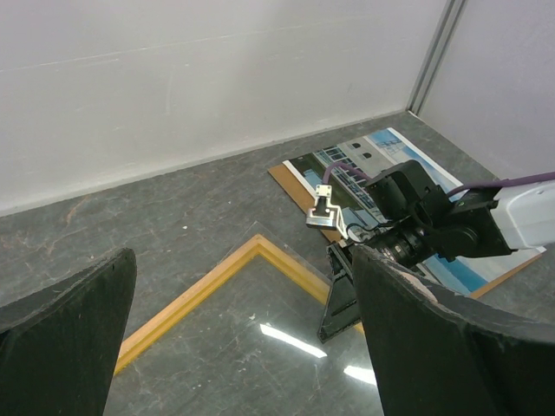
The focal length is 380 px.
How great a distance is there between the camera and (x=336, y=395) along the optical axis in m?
0.479

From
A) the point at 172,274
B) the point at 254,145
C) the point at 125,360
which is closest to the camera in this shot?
the point at 125,360

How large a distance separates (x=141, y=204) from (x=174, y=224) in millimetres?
79

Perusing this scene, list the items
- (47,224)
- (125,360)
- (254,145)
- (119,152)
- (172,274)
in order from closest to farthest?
(125,360)
(172,274)
(47,224)
(119,152)
(254,145)

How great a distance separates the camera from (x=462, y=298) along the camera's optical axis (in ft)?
0.319

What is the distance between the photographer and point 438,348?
0.086 metres

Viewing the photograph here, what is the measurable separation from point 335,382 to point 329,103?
595 millimetres

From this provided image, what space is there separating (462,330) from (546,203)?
1.130 feet

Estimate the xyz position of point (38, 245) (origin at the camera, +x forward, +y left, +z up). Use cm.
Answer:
(58.5, 39.4, -6.2)

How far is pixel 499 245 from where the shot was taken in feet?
1.288

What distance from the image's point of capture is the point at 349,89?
0.861 m

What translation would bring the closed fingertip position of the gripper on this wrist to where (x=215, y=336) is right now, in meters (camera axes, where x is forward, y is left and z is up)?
(0.366, 0.073, -0.160)

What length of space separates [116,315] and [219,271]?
1.518ft

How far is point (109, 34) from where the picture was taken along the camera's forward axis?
54.8 cm

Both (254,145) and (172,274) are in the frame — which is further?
(254,145)

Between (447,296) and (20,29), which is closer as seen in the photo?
(447,296)

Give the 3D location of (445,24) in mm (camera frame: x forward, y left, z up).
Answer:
(846, -365, 401)

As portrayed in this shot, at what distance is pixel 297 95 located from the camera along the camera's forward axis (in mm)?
799

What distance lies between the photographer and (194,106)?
2.292ft

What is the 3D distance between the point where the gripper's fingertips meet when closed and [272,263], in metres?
0.464

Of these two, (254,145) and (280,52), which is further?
(254,145)

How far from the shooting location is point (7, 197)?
24.77 inches

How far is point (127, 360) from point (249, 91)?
0.522 meters

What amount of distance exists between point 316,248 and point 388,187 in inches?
8.51

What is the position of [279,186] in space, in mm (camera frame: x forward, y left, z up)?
(732, -2, 41)

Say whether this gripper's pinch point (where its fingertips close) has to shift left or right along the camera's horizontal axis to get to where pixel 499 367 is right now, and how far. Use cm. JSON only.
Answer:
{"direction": "right", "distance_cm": 5.1}

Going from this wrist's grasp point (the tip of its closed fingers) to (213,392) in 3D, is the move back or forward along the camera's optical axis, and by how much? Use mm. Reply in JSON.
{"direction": "forward", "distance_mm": 316}
